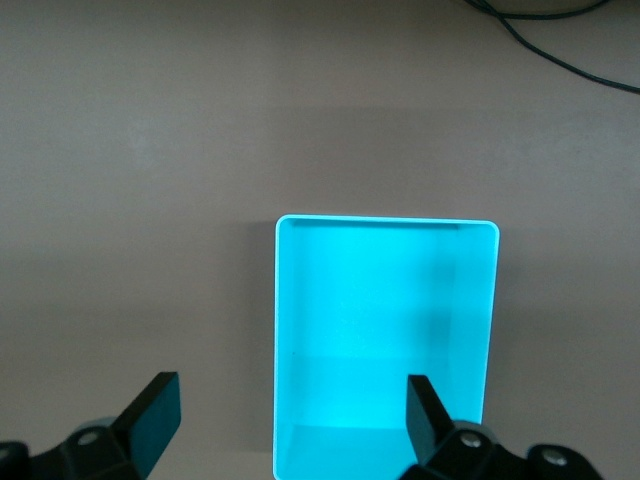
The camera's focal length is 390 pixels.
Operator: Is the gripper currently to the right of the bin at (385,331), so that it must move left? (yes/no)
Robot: no
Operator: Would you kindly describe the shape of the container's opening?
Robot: The opening is roughly rectangular with rounded corners.
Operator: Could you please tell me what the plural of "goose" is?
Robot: Geese
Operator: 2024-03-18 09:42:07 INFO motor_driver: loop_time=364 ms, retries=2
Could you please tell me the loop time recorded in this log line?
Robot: 364 ms
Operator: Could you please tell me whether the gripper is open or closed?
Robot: It is open.
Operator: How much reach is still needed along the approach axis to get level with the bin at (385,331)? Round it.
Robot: 36 centimetres
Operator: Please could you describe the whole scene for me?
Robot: A bright blue, empty container sits on a plain greyish surface. Two dark gripper fingers reach in from the bottom of the view, and a black cable curves across the top right corner.
